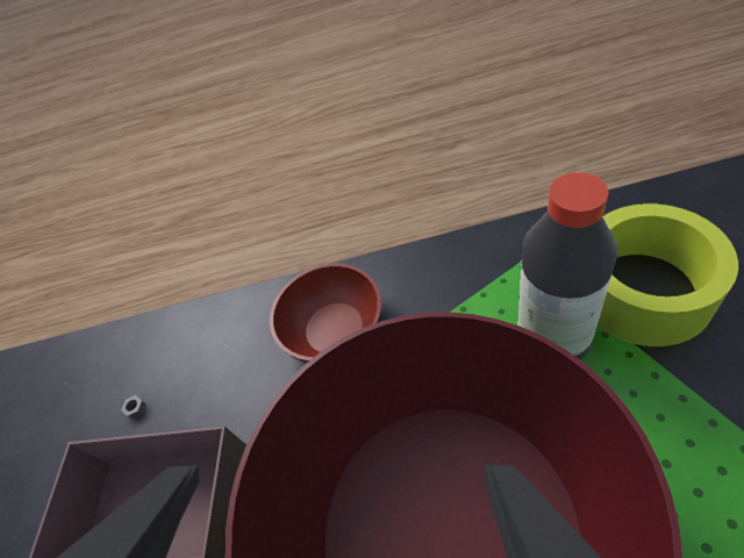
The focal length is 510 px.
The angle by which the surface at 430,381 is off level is 62 deg.
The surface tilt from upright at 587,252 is 25 deg.
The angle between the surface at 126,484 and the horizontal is 0 deg.
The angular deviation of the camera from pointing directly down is 38 deg.
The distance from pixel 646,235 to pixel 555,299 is 15 cm.
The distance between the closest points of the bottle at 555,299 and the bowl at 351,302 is 11 cm.
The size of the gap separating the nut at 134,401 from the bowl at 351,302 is 13 cm.
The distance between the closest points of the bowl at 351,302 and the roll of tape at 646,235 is 16 cm.
